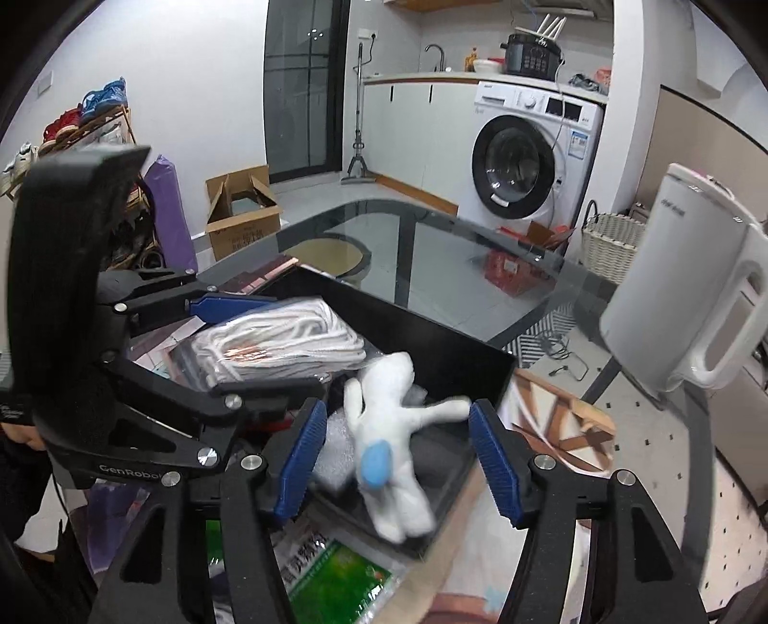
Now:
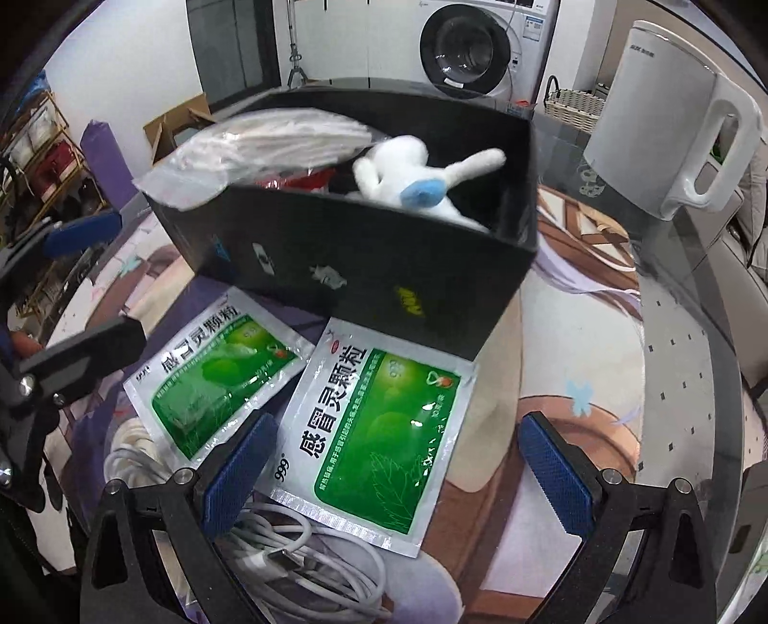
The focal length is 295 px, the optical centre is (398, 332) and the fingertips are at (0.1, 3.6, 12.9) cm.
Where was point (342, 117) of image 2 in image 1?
[342, 328]
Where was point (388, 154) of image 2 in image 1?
[375, 380]
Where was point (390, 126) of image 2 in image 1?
[387, 337]
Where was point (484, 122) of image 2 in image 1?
[471, 349]
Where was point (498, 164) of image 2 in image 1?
[463, 417]
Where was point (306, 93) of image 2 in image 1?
[316, 277]
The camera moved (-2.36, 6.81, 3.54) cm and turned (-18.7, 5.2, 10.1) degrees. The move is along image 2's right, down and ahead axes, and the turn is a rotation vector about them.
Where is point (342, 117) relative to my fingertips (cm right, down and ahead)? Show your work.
Match in image 1: (342, 328)
Lens distortion: too large to triangulate
Estimated depth ≈ 12.9 cm
Right of the camera ≈ -3.0 cm
Down from the camera ≈ -11.9 cm
Offset = (right, down, depth) - fingertips = (-3.0, -11.9, 12.9) - (0.1, 3.6, 12.9) = (-3.1, -15.5, 0.0) cm
If I closed now, would that point be between the fingertips? no
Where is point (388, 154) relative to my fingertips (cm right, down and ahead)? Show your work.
Match in image 1: (375, 380)
Lens distortion: too large to triangulate
Estimated depth ≈ 13.3 cm
Right of the camera ≈ -0.5 cm
Down from the camera ≈ -9.3 cm
Offset = (right, down, depth) - fingertips = (-0.5, -9.3, 13.3) - (0.1, 3.6, 12.9) = (-0.6, -12.9, 0.4) cm
If I closed now, would that point be between the fingertips? no
